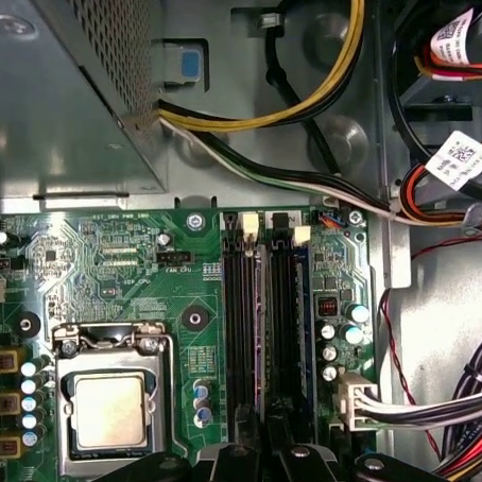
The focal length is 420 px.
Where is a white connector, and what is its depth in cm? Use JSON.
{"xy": [349, 382], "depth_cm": 17.1}
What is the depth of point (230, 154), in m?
0.183
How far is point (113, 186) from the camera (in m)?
0.180
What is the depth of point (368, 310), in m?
0.187
